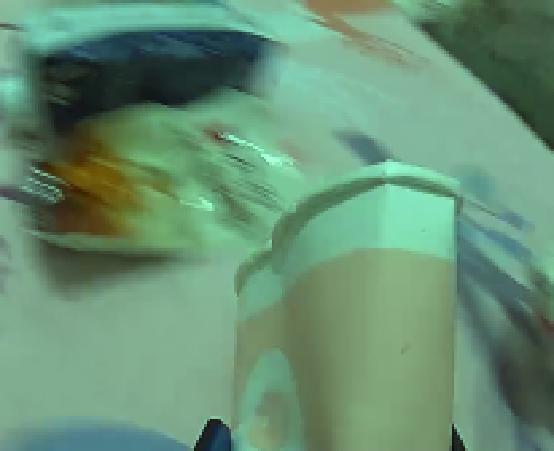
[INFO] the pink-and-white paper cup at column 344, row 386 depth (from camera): 3.1 in
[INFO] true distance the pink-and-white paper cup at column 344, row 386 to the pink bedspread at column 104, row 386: 3.5 in
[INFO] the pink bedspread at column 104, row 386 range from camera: 5.2 in
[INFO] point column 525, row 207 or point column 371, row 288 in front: Point column 371, row 288
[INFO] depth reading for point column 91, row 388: 5.1 in
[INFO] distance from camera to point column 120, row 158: 7.0 in
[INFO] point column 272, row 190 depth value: 8.3 in
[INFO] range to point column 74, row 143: 6.8 in
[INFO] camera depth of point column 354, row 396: 3.0 in
